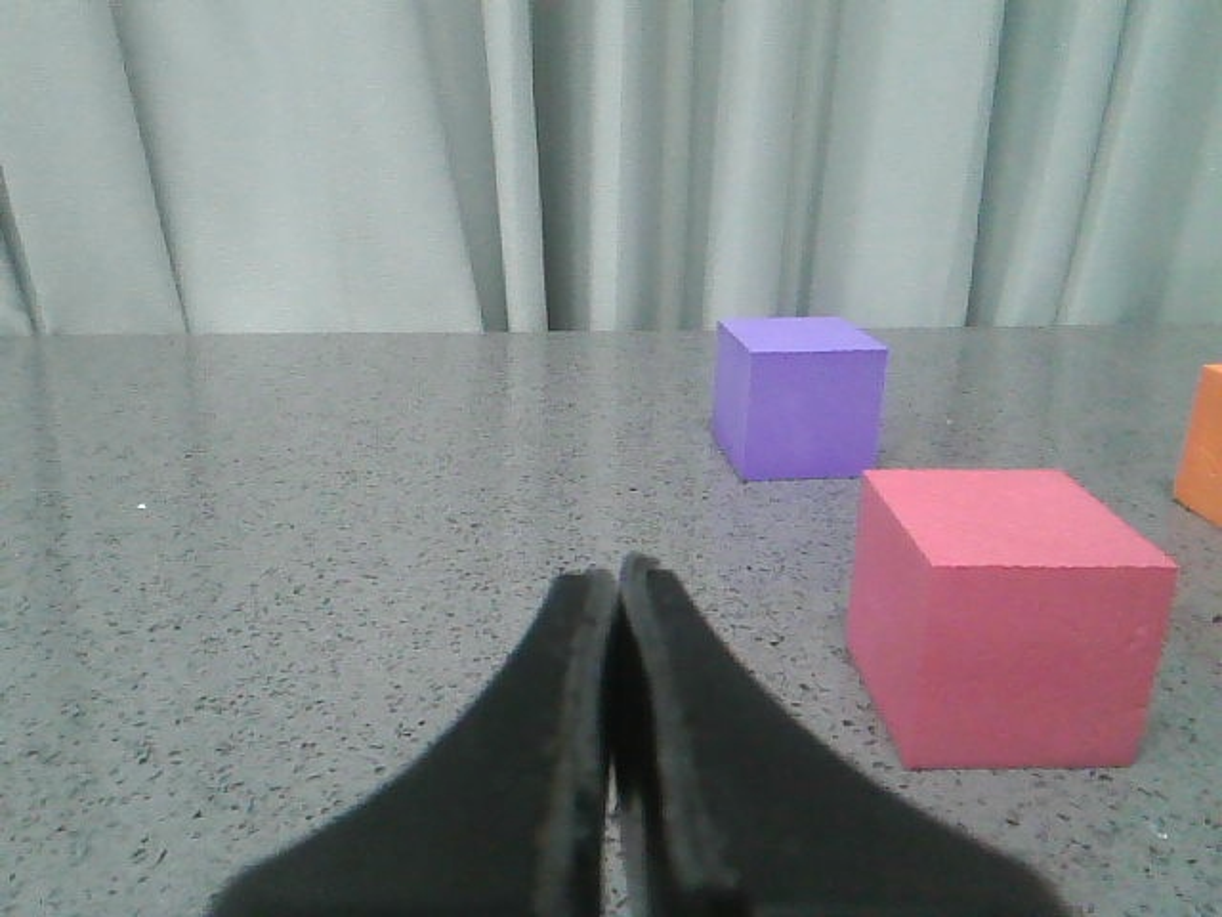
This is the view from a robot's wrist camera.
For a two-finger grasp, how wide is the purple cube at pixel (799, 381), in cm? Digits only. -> 7.9
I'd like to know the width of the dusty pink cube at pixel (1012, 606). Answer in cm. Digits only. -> 8.5
